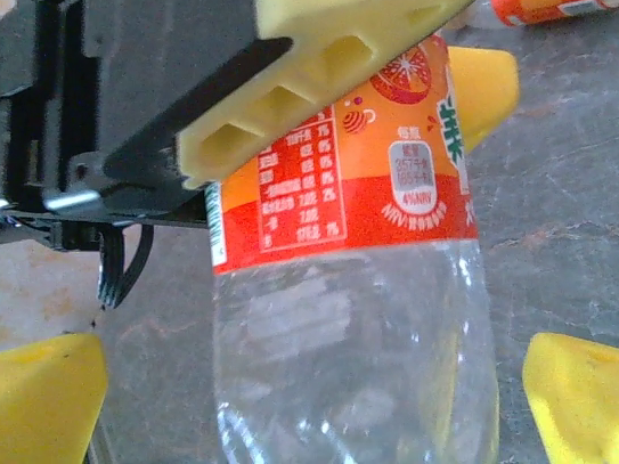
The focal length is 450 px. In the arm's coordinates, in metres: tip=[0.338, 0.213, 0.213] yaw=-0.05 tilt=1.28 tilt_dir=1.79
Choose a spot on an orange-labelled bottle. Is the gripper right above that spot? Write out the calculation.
Orange-labelled bottle: at (343, 293)
Where the gripper would land: (315, 354)
Error right in the picture ≈ 0.019 m
Error up in the picture ≈ 0.001 m
Picture right, in the arm's axes = (cos(yaw), sin(yaw)) = (cos(-0.05), sin(-0.05)) = (0.999, -0.050)
Picture up, in the arm's axes = (-sin(yaw), cos(yaw)) = (0.050, 0.999)
Move = error right × picture right + error up × picture up = 0.019 × (0.999, -0.050) + 0.001 × (0.050, 0.999) = (0.019, 0.000) m
New position = tip + move = (0.338, 0.213) + (0.019, 0.000) = (0.357, 0.213) m
Length of the move = √(0.019² + 0.000²) = 0.019 m
Lined up (within 0.02 m)? 0.019 < 0.02, so yes
